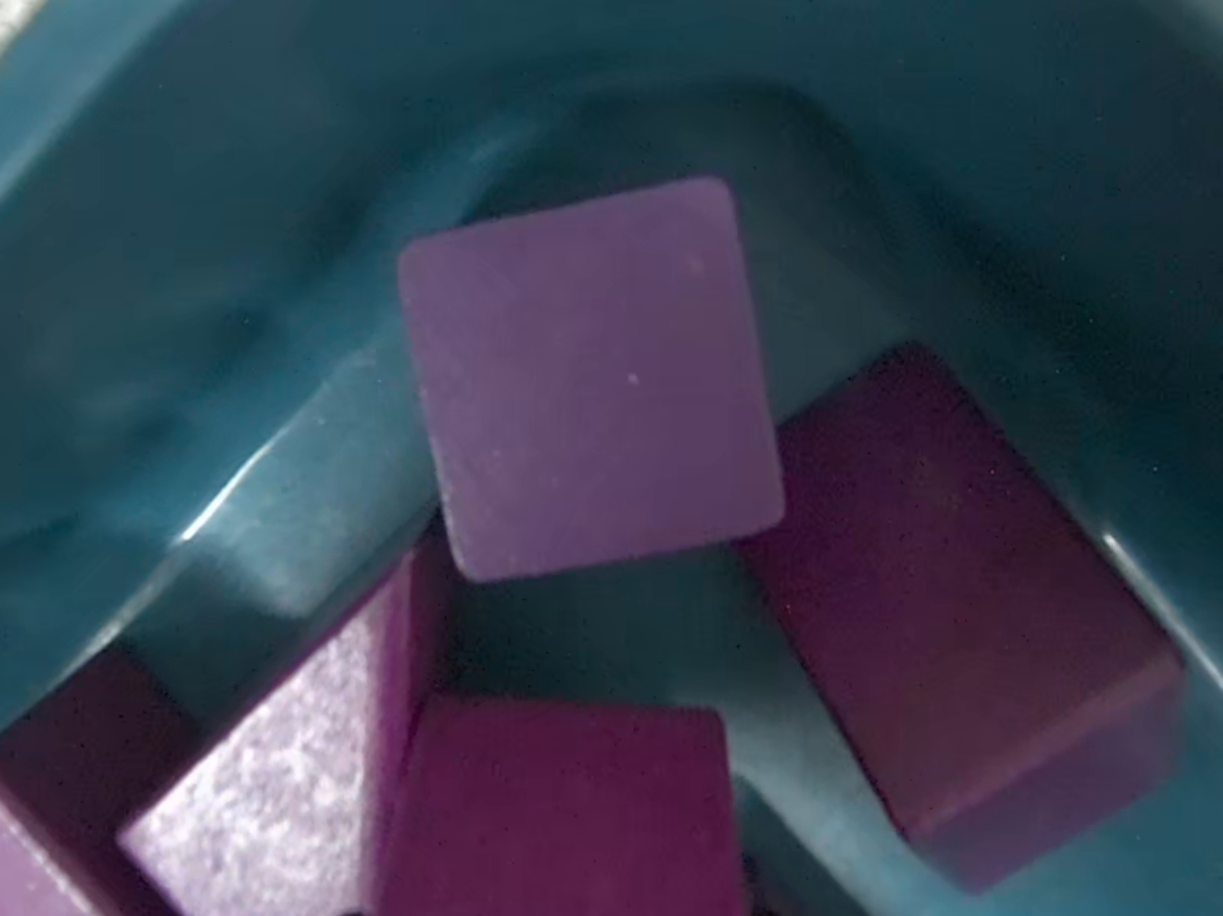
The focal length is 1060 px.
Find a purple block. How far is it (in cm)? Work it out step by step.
Location: (580, 318)
Endpoints: (559, 210), (626, 559)
Size in pixels = sqrt((626 - 559)^2 + (559 - 210)^2) = 355 px
Actual size ≈ 2.9 cm
Distance = focal length * actual size / size in pixels = 1060 * 2.9 / 355 = 8.7 cm
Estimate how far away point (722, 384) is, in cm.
9.2
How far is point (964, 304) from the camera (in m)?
0.115
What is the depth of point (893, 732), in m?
0.097
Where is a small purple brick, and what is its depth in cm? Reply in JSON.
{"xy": [255, 841], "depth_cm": 9.9}
